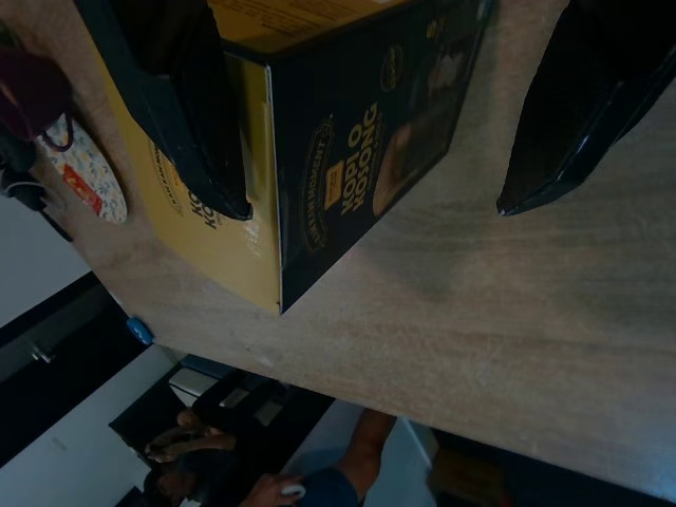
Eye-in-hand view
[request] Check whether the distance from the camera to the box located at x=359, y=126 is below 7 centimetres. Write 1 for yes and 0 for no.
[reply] 0
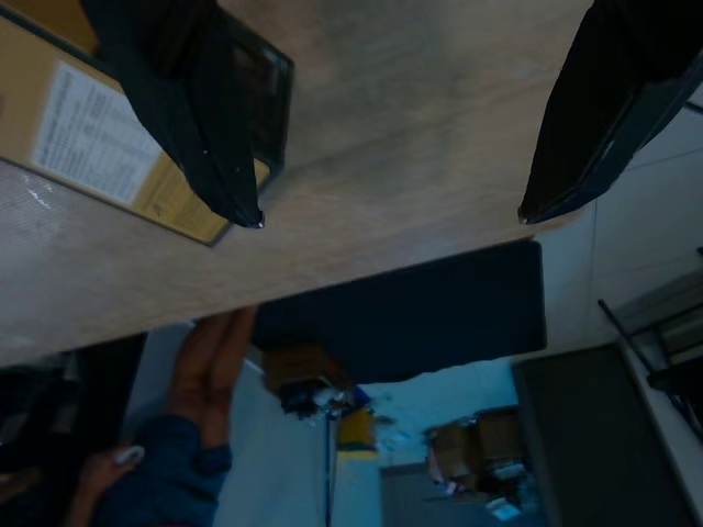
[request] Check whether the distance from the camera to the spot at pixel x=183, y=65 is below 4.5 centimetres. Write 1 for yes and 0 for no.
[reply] 0
